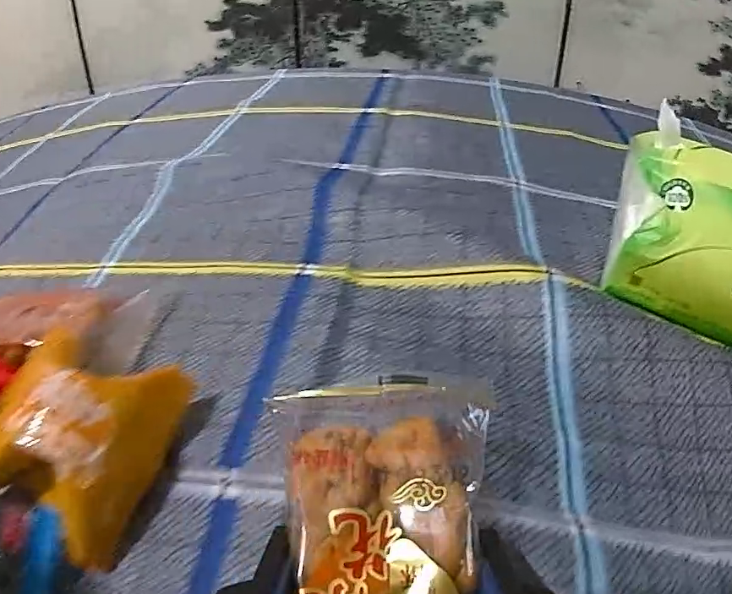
How long would a straight line from the surface at 479,218 to the worktop at 688,495 be?
[A] 7 cm
[B] 10 cm
[C] 17 cm
Answer: [C] 17 cm
Depth of the worktop at 688,495 from the viewer?
[A] 13 cm
[B] 73 cm
[C] 24 cm
[D] 41 cm
Answer: [A] 13 cm
What distance is the surface at 553,298 from the camera at?
[A] 37 cm
[B] 73 cm
[C] 10 cm
[D] 19 cm
Answer: [D] 19 cm
